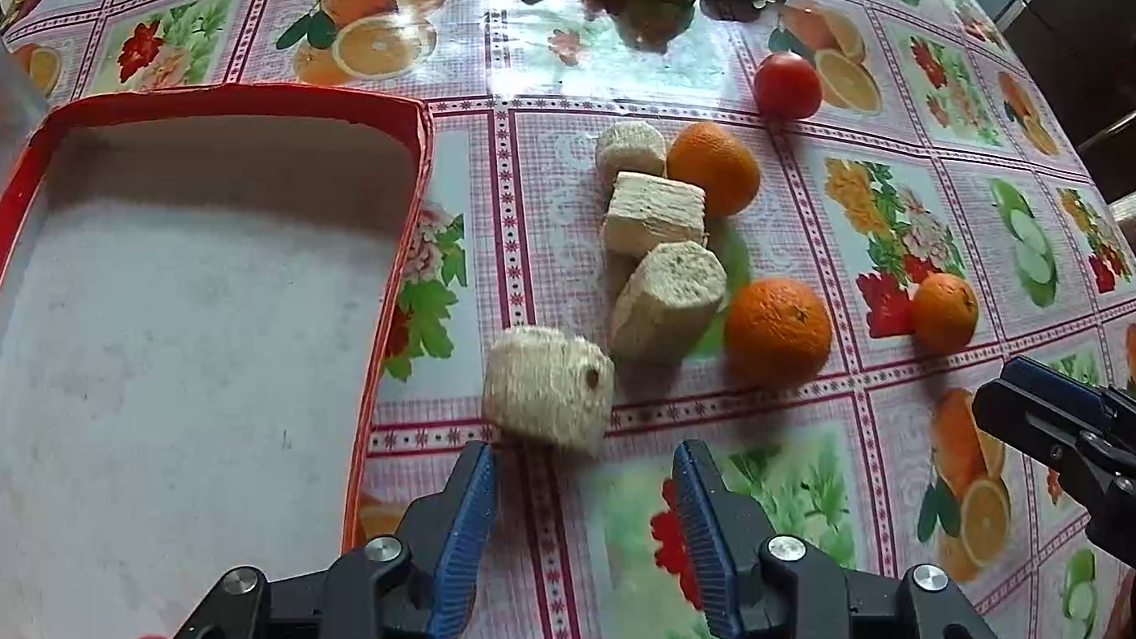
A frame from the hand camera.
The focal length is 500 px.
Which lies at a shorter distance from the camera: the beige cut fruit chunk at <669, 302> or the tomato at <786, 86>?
The beige cut fruit chunk.
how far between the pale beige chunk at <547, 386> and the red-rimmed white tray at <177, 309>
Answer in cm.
13.2 cm.
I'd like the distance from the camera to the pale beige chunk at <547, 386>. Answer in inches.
4.6 in.
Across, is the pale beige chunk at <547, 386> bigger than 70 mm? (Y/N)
N.
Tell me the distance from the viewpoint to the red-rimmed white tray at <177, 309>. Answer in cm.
12.8 cm.
